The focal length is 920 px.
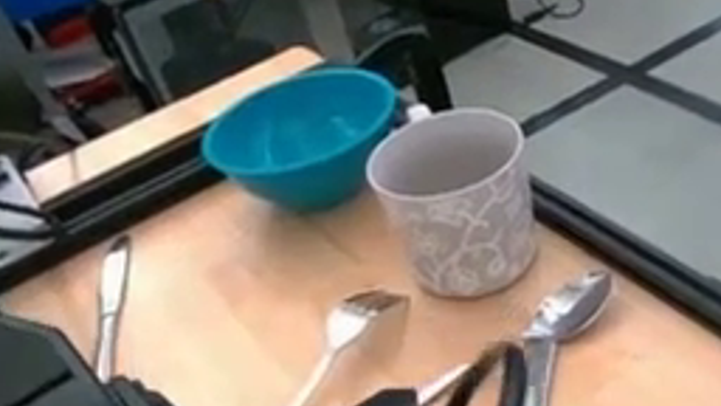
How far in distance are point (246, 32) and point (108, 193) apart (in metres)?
1.869

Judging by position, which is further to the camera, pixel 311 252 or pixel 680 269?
pixel 311 252

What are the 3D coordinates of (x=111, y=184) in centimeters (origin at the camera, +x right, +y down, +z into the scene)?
(-20.5, -1.3, 83.7)

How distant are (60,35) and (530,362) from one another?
2.774 m

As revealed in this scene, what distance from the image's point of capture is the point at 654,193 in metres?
2.034

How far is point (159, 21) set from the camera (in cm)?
250.9

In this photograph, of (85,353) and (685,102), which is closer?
(85,353)

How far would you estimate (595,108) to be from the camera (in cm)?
240.7

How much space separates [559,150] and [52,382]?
6.847 ft

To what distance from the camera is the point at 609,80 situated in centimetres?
250.5

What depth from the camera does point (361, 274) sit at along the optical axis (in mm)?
665

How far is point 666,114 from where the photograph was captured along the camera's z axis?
2.293 metres

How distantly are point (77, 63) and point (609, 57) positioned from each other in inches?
63.90

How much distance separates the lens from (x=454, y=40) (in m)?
2.880

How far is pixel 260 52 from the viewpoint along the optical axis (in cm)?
268.7

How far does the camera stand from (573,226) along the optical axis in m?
0.616

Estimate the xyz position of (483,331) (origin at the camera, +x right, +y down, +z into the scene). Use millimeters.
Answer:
(79, 82, 578)

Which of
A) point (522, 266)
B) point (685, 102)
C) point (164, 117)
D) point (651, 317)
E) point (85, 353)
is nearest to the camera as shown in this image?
point (651, 317)

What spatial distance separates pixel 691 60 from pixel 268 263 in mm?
2063

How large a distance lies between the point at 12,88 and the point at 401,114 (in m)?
2.329

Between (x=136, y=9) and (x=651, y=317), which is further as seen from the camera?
(x=136, y=9)

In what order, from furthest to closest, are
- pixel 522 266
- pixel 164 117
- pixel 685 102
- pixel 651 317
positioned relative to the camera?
pixel 685 102 > pixel 164 117 > pixel 522 266 > pixel 651 317

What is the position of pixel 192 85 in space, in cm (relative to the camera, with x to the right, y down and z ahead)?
(-42.8, -30.7, 261.3)
